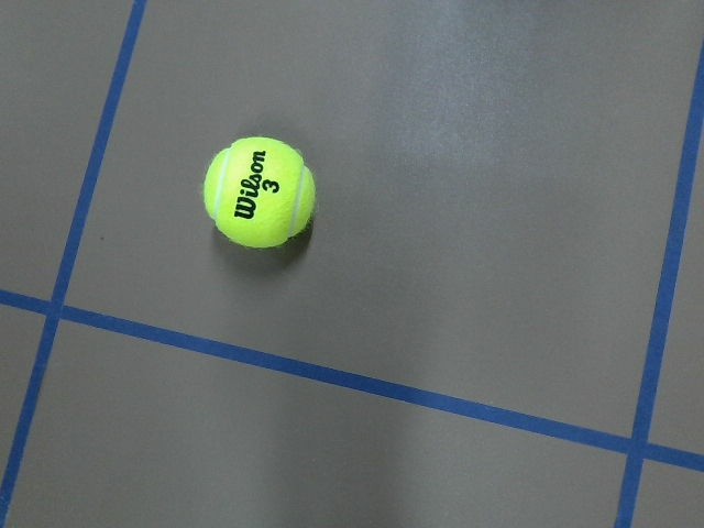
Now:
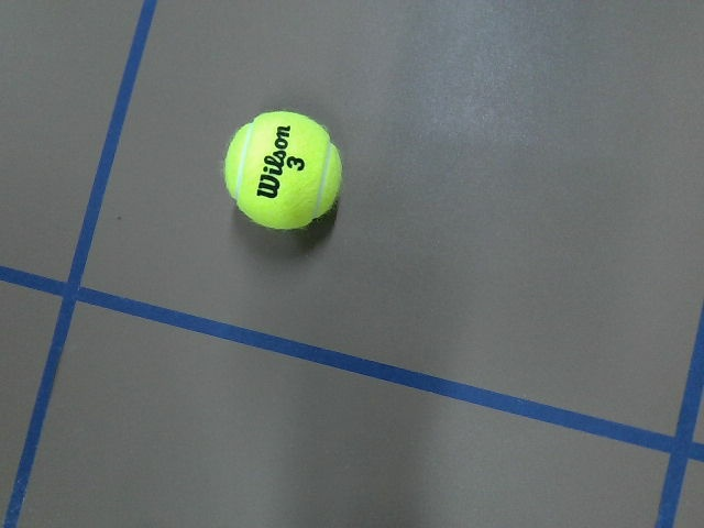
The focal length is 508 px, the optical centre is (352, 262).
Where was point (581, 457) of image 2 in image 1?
[545, 459]
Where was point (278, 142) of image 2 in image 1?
[254, 166]
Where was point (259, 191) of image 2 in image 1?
[236, 213]
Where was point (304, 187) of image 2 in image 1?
[278, 208]
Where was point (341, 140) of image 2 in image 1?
[315, 162]
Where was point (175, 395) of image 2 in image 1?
[157, 409]
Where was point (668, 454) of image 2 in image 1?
[625, 455]
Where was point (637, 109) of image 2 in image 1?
[589, 132]
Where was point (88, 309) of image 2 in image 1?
[71, 327]
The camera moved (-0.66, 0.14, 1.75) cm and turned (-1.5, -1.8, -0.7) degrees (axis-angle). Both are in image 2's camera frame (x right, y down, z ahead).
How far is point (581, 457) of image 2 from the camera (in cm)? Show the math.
Same point in image 1: (545, 459)
Lens distortion: small
Corrected for the turn = (545, 459) rotated by (1.5, 1.8, 0.7) degrees = (559, 449)
Parallax in x = 559 − 581 = -22 px
Pixels from centre = 559 − 352 = 207 px
Depth = (focal length × move right − pixels from centre × move ahead) / parallax = (508 × (-0.66) − 207 × 1.75) / (-22) = (-335.28 − 362.25) / (-22) = -697.53 / (-22) = 31.7 cm
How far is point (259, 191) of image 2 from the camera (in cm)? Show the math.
Same point in image 1: (236, 213)
Lens distortion: small
Corrected for the turn = (236, 213) rotated by (1.5, 1.8, 0.7) degrees = (253, 199)
Parallax in y = 199 − 191 = 8 px, too small to triangulate
Depth ≈ 28.1 cm
